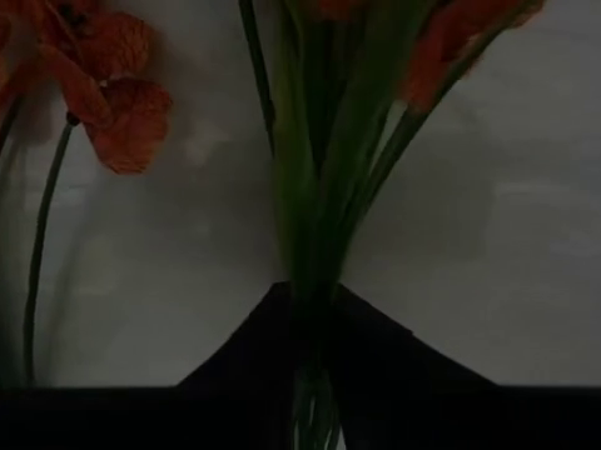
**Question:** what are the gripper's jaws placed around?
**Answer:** the bunch of green stems

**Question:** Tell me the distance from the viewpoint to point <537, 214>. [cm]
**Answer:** 12.2

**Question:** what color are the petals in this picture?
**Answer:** the petals are a reddish orange.

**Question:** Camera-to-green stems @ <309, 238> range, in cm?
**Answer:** 8.9

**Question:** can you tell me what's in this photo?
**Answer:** it's a dim view of a dark gripper at a bundle of green stems with orange flowers, with another orange flower off to the left, all against a pale grey surface.

